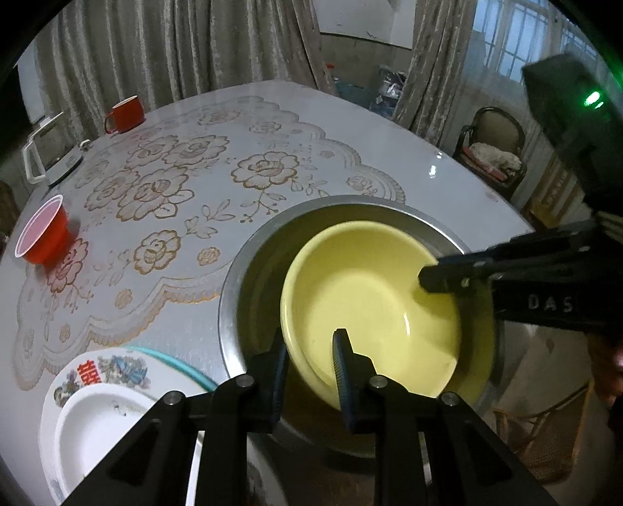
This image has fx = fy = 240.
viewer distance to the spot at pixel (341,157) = 30.4 cm.
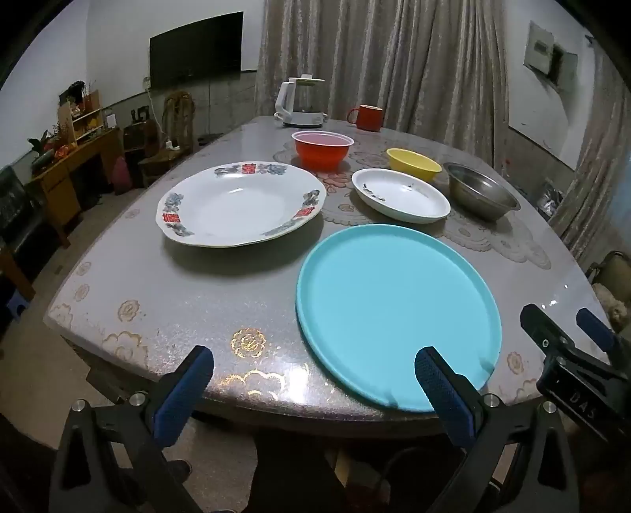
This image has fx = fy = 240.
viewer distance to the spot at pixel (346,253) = 24.4 cm.
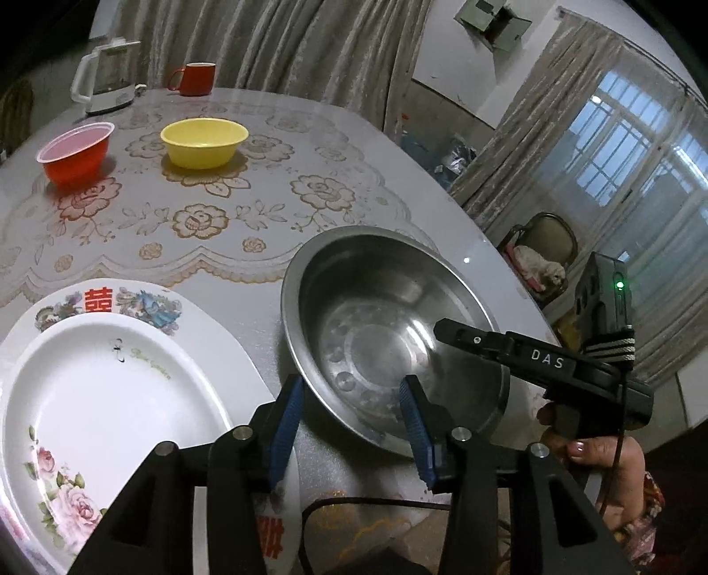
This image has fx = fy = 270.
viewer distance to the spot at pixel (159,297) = 12.2 cm.
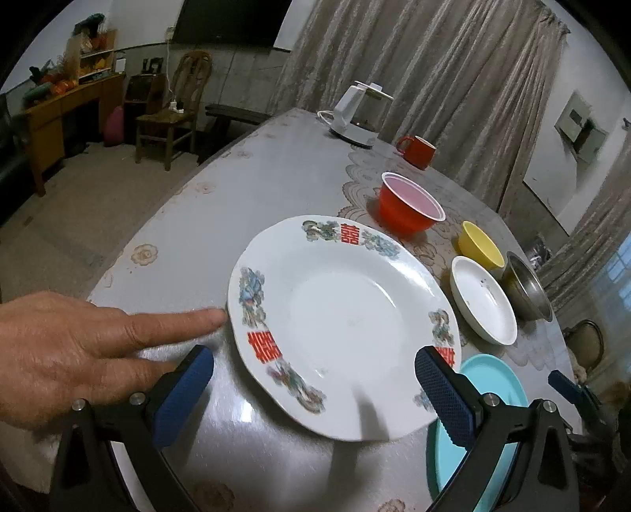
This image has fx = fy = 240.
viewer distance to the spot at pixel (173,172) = 149.8 cm.
